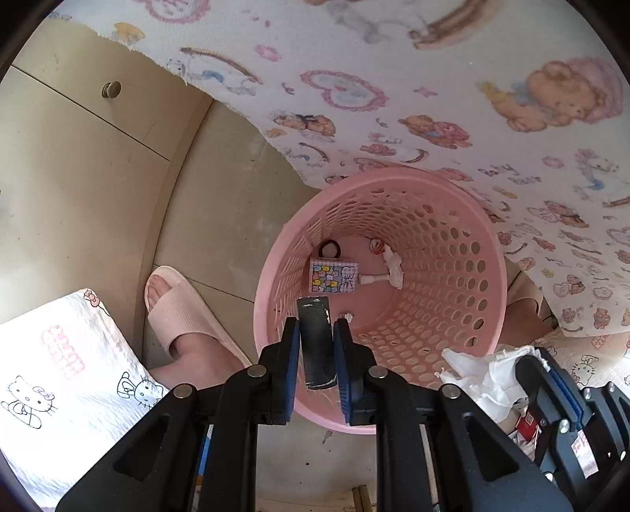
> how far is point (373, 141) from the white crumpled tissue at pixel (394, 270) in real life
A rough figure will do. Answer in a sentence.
Taking depth into account, the white crumpled tissue at pixel (394, 270) and point (373, 141) are 287 millimetres apart.
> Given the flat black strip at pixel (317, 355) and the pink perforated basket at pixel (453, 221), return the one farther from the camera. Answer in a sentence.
Out of the flat black strip at pixel (317, 355) and the pink perforated basket at pixel (453, 221), the one further from the camera is the pink perforated basket.
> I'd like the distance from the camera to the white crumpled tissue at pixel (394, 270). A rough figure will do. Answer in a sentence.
The distance between the lens and the white crumpled tissue at pixel (394, 270) is 385 millimetres.
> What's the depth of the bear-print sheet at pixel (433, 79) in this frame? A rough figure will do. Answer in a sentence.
The estimated depth of the bear-print sheet at pixel (433, 79) from the camera is 48 millimetres.
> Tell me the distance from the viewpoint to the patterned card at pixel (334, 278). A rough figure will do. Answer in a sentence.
From the lens, the patterned card at pixel (334, 278) is about 366 millimetres away.
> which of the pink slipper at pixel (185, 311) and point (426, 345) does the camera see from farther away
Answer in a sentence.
Depth comparison of the pink slipper at pixel (185, 311) and point (426, 345): the farther is the pink slipper at pixel (185, 311).
